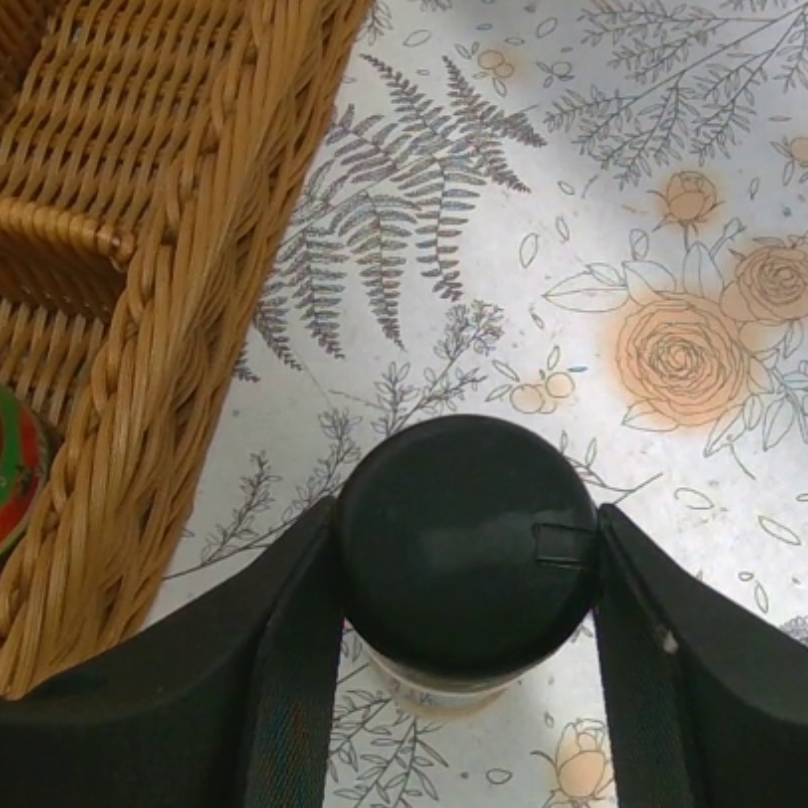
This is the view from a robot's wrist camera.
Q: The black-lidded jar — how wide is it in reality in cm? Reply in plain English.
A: Measured across, the black-lidded jar comes to 3.9 centimetres.
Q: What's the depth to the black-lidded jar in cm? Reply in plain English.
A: By my estimate, the black-lidded jar is 12.6 centimetres from the camera.
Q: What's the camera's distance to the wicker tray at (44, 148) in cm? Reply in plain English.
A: The distance from the camera to the wicker tray at (44, 148) is 26.7 centimetres.
